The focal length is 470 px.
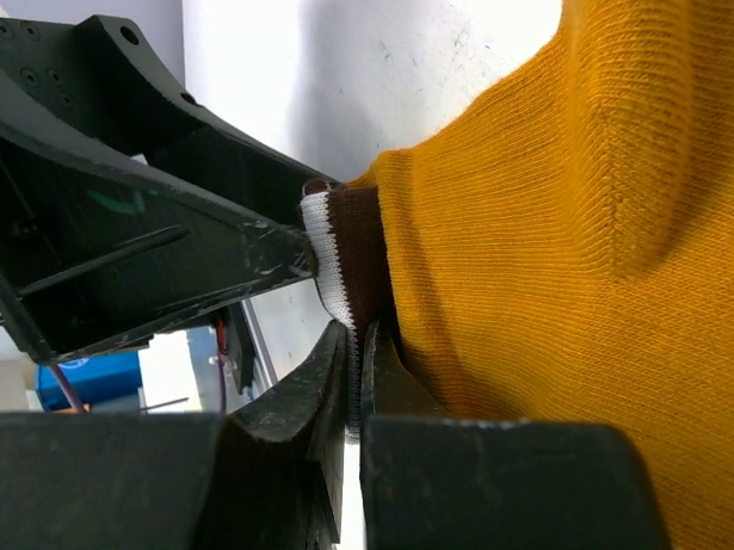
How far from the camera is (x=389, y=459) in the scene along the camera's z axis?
0.035 meters

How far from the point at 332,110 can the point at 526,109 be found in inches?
4.32

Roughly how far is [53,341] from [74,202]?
4.1 centimetres

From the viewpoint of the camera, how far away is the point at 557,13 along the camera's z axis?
0.087 metres

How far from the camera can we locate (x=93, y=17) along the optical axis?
6.78 inches

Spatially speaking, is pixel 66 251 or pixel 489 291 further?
pixel 66 251

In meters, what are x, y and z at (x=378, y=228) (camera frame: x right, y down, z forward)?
(0.004, -0.014, 0.140)

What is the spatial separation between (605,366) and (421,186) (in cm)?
6.3

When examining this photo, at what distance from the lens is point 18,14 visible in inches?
18.89

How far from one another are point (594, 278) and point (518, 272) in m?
0.019

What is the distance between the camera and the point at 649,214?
69 millimetres

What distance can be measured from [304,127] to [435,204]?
0.388 ft

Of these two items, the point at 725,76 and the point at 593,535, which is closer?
the point at 593,535

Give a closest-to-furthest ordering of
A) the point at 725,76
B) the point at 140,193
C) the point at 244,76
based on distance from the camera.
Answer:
the point at 725,76
the point at 140,193
the point at 244,76

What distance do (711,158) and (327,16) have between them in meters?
0.154

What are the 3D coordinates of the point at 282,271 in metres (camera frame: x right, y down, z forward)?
(-0.023, -0.001, 0.131)

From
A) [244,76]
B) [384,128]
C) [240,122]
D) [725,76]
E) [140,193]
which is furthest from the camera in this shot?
[240,122]

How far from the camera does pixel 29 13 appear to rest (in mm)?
482

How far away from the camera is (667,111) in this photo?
0.213ft

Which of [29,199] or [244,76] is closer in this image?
[29,199]

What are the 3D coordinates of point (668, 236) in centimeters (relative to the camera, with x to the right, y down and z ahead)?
(4.6, -0.6, 7.0)

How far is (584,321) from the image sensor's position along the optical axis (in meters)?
0.085

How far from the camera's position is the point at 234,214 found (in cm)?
12.7
